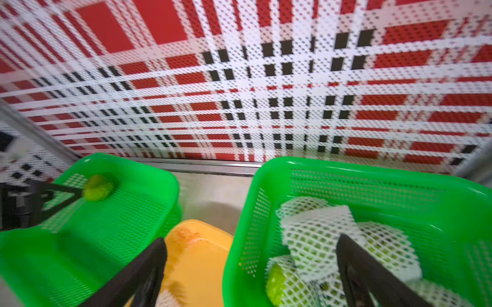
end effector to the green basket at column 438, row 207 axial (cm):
16
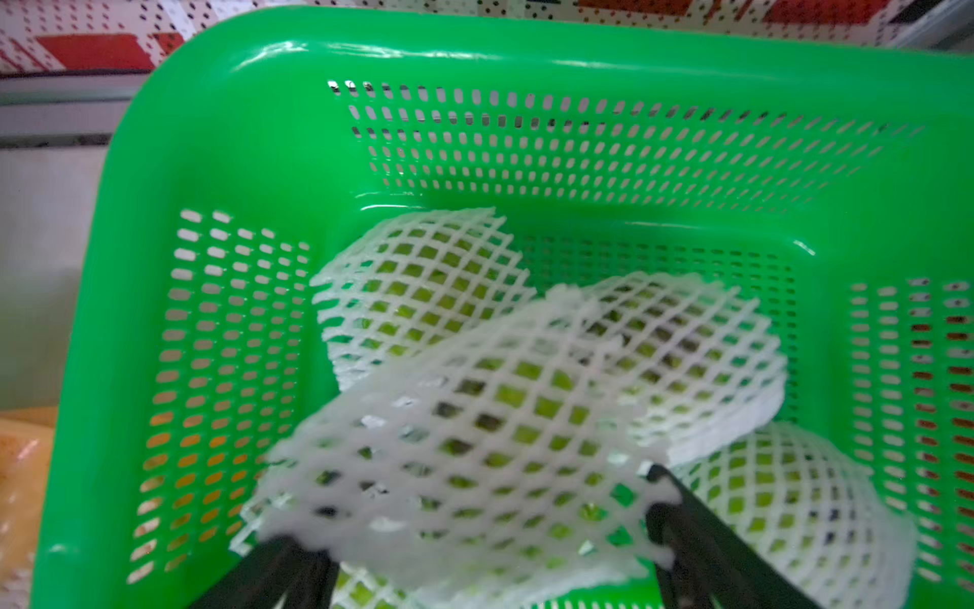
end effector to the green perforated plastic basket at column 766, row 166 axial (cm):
12
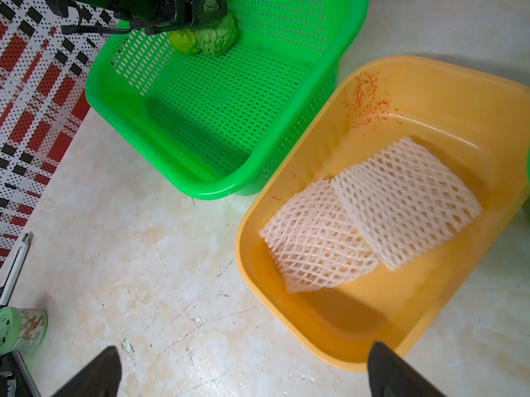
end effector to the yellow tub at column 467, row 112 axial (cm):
18
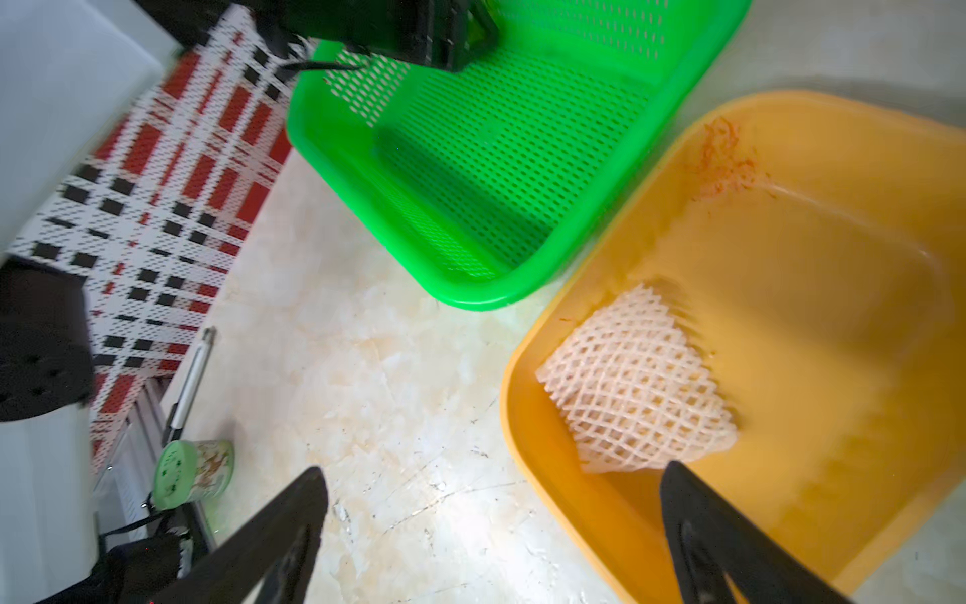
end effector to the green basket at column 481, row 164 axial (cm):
30
